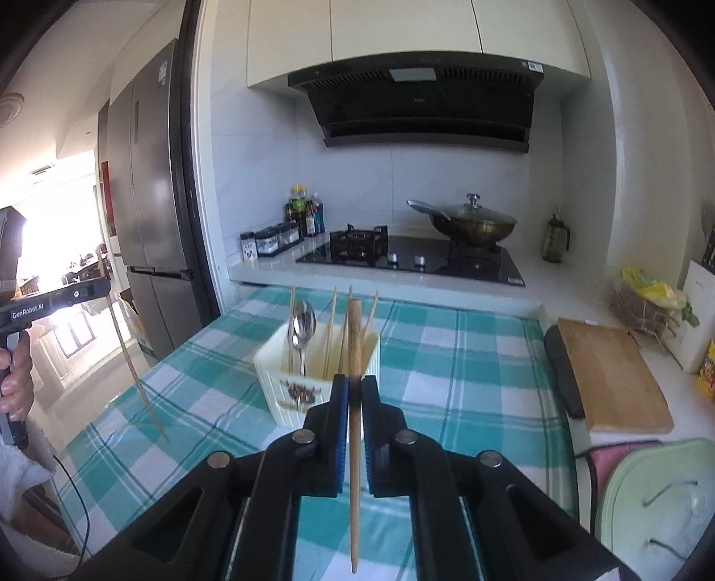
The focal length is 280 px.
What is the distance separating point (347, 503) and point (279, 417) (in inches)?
6.79

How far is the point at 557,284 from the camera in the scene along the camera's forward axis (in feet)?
2.322

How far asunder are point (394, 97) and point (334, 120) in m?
0.282

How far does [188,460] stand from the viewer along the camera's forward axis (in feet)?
1.083

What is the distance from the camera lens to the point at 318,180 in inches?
50.06

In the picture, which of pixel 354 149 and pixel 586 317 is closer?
pixel 586 317

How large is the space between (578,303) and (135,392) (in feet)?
3.767

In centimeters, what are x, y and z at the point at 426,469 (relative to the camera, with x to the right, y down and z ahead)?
(2.0, 4.4, 6.5)

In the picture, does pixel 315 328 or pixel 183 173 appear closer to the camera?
pixel 315 328

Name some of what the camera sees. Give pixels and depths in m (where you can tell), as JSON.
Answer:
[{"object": "checked cloth", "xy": [447, 340], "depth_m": 0.596}, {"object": "utensil box", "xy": [313, 385], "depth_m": 0.331}, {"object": "kitchen stove", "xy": [411, 259], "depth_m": 0.903}, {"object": "pale green lid", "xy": [662, 505]}, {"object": "counter", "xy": [469, 358], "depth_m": 0.532}]

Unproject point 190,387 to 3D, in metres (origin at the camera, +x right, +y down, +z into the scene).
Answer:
(-0.334, 0.161, 0.479)

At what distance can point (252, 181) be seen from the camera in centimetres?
98.6

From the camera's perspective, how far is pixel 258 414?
16.87 inches

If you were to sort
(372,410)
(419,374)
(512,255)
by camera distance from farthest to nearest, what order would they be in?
1. (512,255)
2. (419,374)
3. (372,410)

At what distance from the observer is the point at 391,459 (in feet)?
0.245

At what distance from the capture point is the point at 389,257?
2.848 ft

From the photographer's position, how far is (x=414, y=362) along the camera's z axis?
0.537m

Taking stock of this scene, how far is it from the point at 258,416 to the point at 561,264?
1.161 metres
